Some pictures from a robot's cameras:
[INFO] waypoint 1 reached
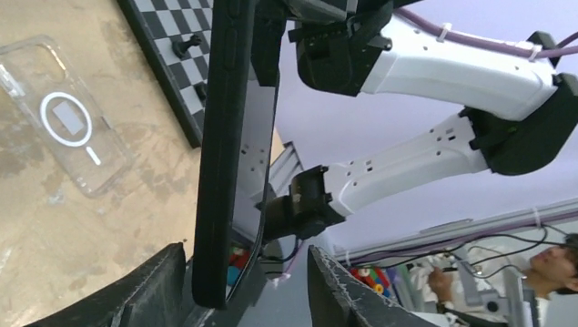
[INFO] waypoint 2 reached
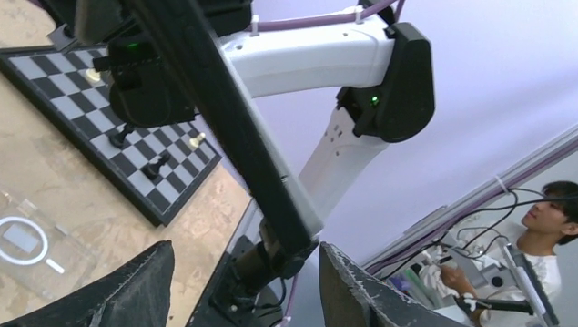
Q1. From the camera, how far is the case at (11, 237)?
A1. Estimated at 36 centimeters.

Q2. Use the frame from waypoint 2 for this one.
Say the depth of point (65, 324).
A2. Roughly 7 centimeters.

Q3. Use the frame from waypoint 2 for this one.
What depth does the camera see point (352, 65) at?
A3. Looks like 35 centimeters.

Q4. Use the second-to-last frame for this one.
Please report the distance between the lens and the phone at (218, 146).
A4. It's about 12 centimeters away.

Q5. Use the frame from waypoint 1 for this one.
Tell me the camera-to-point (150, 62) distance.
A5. Roughly 51 centimeters.

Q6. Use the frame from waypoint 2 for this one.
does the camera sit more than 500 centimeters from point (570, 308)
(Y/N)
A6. N

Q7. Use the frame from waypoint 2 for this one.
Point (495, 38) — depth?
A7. It's about 76 centimeters away.

